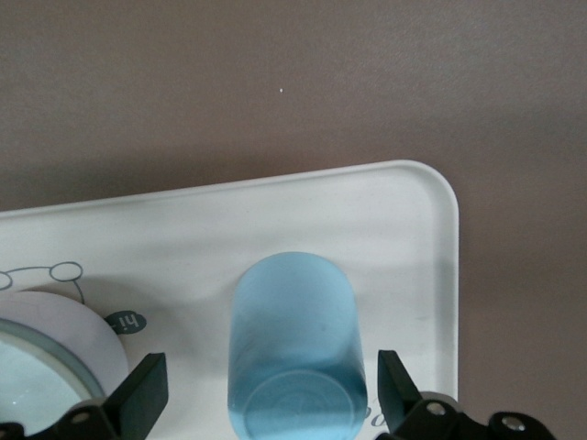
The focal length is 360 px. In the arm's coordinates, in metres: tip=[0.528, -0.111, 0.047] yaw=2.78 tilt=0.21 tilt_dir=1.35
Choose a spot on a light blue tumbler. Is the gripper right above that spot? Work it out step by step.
Light blue tumbler: at (293, 353)
Where the gripper would land: (274, 358)
Offset right in the picture ≈ 0.010 m
Offset up in the picture ≈ 0.023 m
Picture right, in the arm's axes = (cos(yaw), sin(yaw)) = (cos(2.78), sin(2.78)) = (-0.935, 0.354)
Picture up, in the arm's axes = (-sin(yaw), cos(yaw)) = (-0.354, -0.935)
Move = offset right * picture right + offset up * picture up = 0.010 * (-0.935, 0.354) + 0.023 * (-0.354, -0.935) = (-0.017, -0.018) m
New position = tip + move = (0.528, -0.111) + (-0.017, -0.018) = (0.511, -0.129) m
Distance to move = sqrt((-0.017)^2 + (-0.018)^2) = 0.025 m
Lined up (within 0.02 m)? 0.025 >= 0.02, so no
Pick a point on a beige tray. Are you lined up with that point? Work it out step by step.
Beige tray: at (367, 206)
Where the gripper would land: (274, 358)
Offset right in the picture ≈ 0.054 m
Offset up in the picture ≈ 0.057 m
Picture right, in the arm's axes = (cos(yaw), sin(yaw)) = (cos(2.78), sin(2.78)) = (-0.935, 0.354)
Picture up, in the arm's axes = (-sin(yaw), cos(yaw)) = (-0.354, -0.935)
Move = offset right * picture right + offset up * picture up = 0.054 * (-0.935, 0.354) + 0.057 * (-0.354, -0.935) = (-0.071, -0.034) m
New position = tip + move = (0.528, -0.111) + (-0.071, -0.034) = (0.457, -0.145) m
Distance to move = sqrt((-0.071)^2 + (-0.034)^2) = 0.079 m
Lined up (within 0.02 m)? 0.079 >= 0.02, so no
